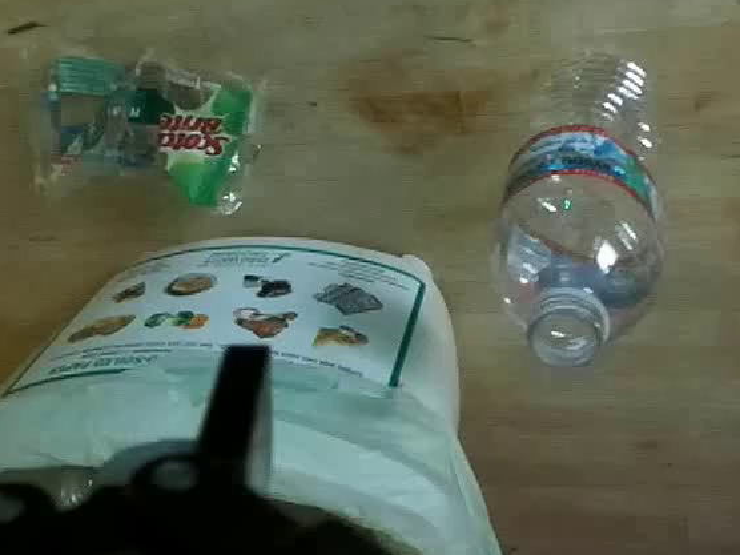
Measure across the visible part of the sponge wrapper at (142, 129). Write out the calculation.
Physical size ≈ 12.2 cm
Endpoints: (38, 114), (252, 146)
Size in the image = √((252 - 38)² + (146 - 114)²) = 216 px
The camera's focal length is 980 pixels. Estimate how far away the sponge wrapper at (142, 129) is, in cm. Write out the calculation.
Distance = focal length × physical size / size in the image = 980 × 12.2 / 216 = 55.4 cm
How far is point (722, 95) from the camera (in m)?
0.466
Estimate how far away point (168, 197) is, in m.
0.573
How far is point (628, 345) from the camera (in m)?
0.560
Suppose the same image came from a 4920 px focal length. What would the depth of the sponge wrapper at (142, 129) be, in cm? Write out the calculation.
Distance = focal length × physical size / size in the image = 4920 × 12.2 / 216 = 277.9 cm
